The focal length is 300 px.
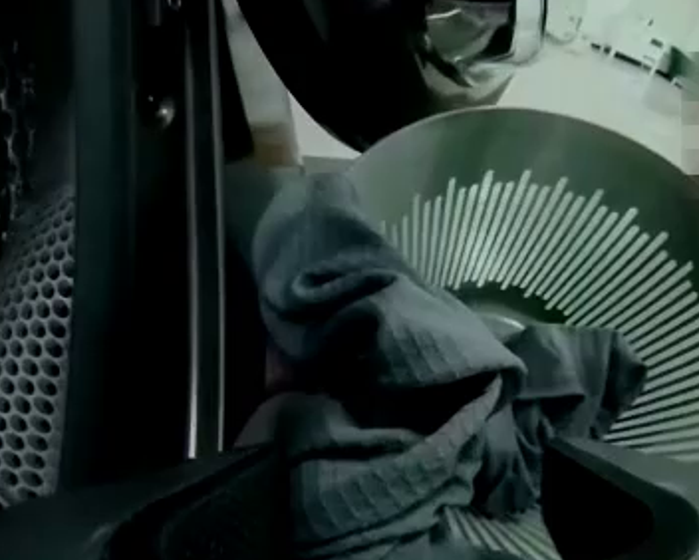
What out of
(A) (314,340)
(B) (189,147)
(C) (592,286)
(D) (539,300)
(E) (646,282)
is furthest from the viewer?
(D) (539,300)

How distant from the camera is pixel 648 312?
22.8 cm

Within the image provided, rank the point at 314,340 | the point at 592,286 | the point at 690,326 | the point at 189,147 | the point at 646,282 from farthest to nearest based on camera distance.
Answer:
the point at 592,286
the point at 646,282
the point at 690,326
the point at 189,147
the point at 314,340

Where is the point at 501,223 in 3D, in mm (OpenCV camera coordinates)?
(165, -65, 301)

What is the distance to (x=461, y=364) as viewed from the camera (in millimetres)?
84

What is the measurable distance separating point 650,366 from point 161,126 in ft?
1.444

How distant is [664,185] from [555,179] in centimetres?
10.8

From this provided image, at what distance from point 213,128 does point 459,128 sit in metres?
0.174

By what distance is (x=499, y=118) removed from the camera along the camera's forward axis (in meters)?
0.210

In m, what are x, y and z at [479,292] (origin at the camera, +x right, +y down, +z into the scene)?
(0.185, 0.017, 0.403)

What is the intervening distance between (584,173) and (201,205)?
31.3 cm

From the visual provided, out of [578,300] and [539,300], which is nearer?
[578,300]

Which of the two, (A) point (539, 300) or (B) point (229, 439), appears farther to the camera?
(A) point (539, 300)

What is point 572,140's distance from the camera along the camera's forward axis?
212 millimetres

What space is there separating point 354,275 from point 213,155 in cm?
8.9

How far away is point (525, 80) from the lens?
1963 mm

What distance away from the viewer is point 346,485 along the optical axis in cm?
7.7

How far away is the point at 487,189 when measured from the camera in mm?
265

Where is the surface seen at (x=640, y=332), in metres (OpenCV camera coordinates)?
(0.323, 0.056, 0.238)

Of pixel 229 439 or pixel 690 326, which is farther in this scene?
pixel 690 326

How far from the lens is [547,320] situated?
37.8 cm

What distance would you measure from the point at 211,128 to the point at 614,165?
318 mm

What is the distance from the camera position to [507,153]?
0.235 meters
